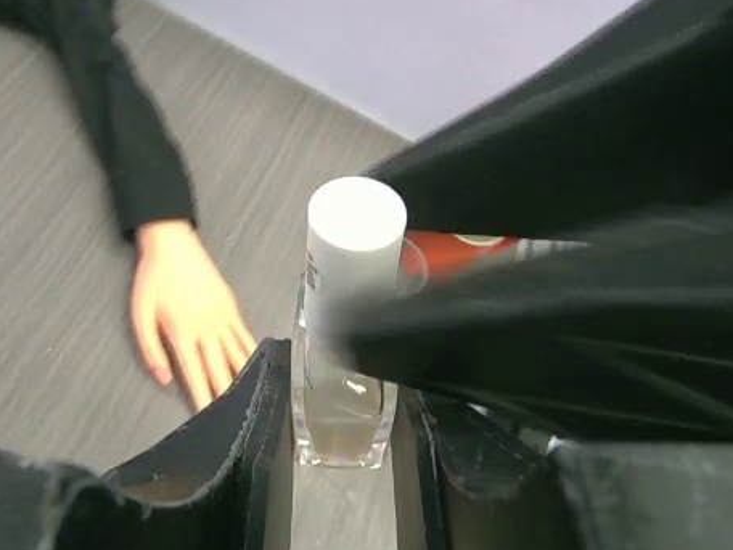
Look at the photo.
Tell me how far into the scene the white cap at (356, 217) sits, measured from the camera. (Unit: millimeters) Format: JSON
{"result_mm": 100}
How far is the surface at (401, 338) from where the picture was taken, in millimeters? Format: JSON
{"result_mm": 94}
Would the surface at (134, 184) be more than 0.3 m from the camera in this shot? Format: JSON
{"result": true}
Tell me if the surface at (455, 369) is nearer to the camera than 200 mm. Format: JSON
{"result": true}
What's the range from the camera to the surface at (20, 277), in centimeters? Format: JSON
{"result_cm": 52}
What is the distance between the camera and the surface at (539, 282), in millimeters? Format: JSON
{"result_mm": 84}
